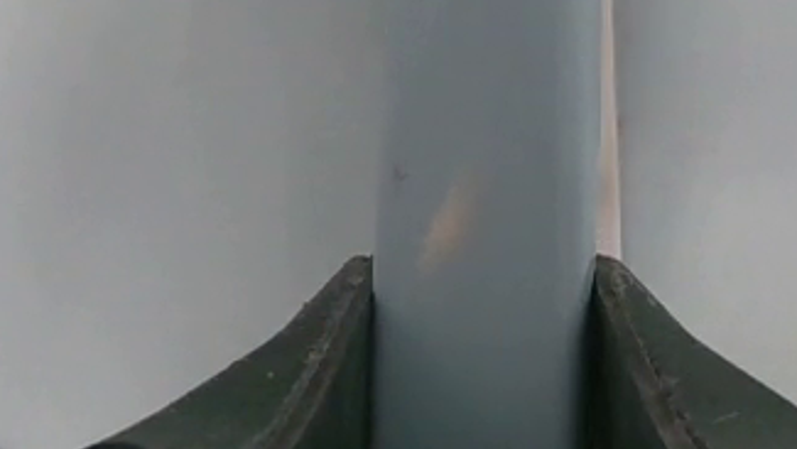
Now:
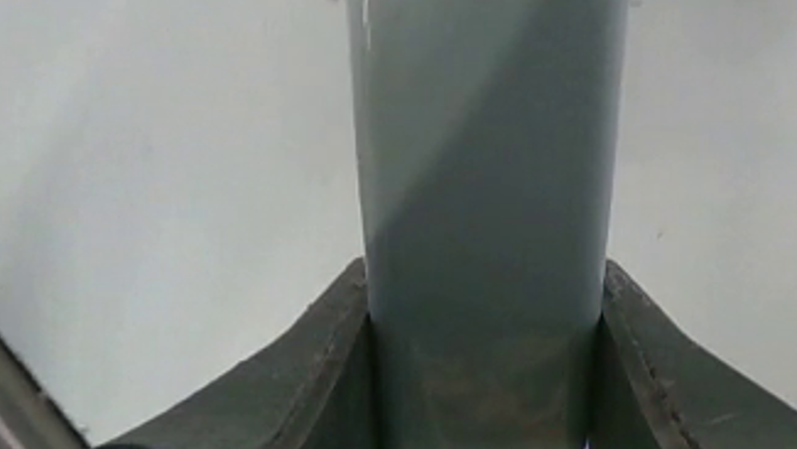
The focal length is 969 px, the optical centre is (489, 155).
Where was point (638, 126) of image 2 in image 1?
hidden
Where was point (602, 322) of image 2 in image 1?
on the gripper
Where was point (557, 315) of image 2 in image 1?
moved
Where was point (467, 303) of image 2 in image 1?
moved
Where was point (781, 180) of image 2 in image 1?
out of view
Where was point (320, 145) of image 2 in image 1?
out of view
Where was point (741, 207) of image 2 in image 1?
out of view
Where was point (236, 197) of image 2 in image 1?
out of view
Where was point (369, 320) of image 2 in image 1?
on the gripper
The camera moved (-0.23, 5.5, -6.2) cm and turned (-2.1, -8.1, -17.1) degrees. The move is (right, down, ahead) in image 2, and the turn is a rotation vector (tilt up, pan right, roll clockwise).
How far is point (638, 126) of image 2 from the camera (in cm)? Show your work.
In image 1: hidden, so can't triangulate
Depth ≈ 23.3 cm
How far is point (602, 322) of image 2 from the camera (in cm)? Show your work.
In image 1: it moves with the camera, so can't triangulate
Depth ≈ 11.7 cm
